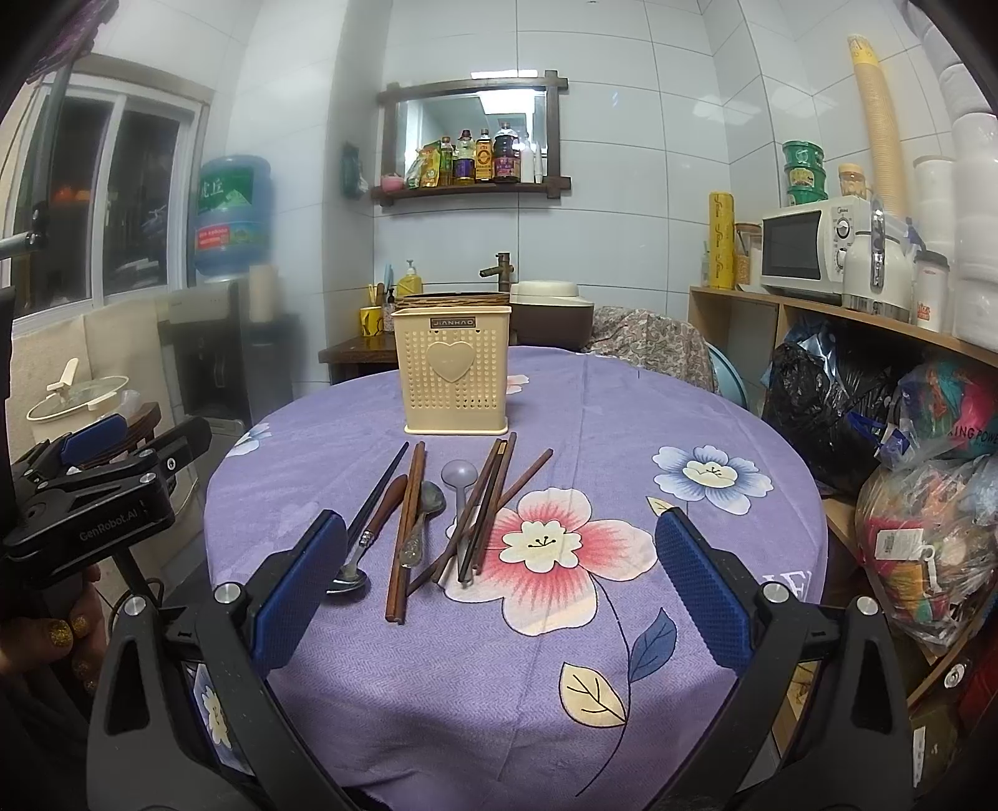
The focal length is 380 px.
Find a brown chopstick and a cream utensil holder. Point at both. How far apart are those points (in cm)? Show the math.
Brown chopstick: at (410, 500), depth ~ 32.9 cm
Cream utensil holder: at (452, 350), depth ~ 44.9 cm
Offset in the image plane ~ 15.1 cm
Depth offset = 44.9 - 32.9 = 12.0 cm
Distance = sqrt(offset in the image plane**2 + depth offset**2) = sqrt(15.1**2 + 12.0**2) = 19.3 cm
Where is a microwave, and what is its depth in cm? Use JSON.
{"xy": [805, 240], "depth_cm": 70.6}
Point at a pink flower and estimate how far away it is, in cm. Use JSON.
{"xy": [546, 550], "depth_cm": 27.9}
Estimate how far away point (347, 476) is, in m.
0.379
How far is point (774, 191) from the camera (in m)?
0.906
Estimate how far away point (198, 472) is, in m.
1.035
